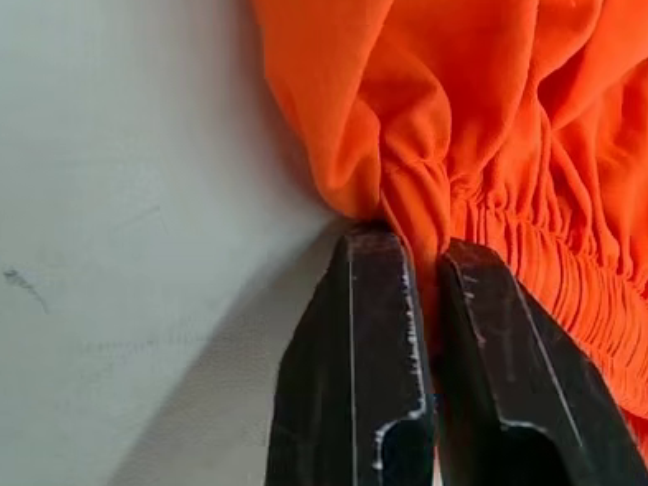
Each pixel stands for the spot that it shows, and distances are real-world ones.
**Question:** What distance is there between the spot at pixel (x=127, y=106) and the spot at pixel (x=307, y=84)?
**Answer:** 0.022 m

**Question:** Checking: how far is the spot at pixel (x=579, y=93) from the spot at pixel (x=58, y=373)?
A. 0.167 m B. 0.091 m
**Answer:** B

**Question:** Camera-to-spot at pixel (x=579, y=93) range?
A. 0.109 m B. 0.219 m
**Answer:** A

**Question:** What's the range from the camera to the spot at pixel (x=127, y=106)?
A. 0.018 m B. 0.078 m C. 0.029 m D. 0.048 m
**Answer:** B

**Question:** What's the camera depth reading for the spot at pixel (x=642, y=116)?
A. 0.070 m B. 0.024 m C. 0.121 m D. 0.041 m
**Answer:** C

